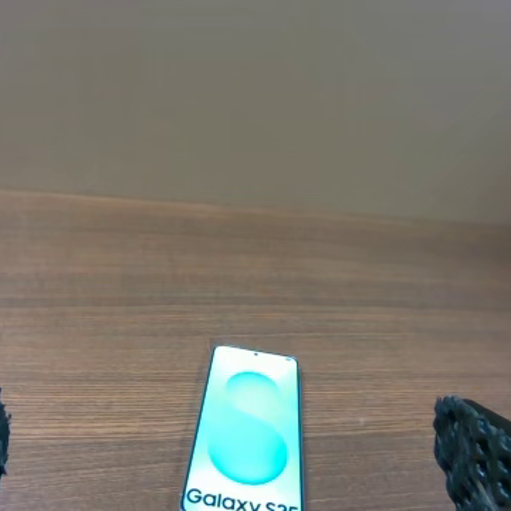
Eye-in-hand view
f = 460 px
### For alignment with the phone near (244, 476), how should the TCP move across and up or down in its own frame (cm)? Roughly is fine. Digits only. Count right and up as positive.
1, -17

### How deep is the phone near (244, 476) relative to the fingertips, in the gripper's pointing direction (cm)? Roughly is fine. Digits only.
12

